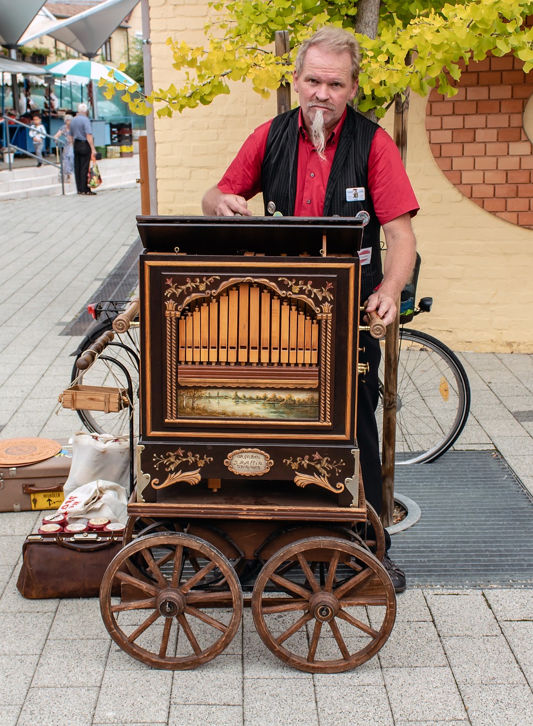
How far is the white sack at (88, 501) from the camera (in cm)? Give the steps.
Edges: (57, 511), (127, 514)
True size ≈ 31.3 cm
Apparent size = √((127 - 57)² + (514 - 511)²) = 70 px
Focal length ≈ 850 px
Depth = focal length · true size / apparent size = 850 · 31.3 / 70 = 380.1 cm
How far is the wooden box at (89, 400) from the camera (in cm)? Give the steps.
Edges: (58, 396), (128, 402)
True size ≈ 27.9 cm
Apparent size = √((128 - 58)² + (402 - 396)²) = 70 px
Depth = focal length · true size / apparent size = 850 · 27.9 / 70 = 338.8 cm
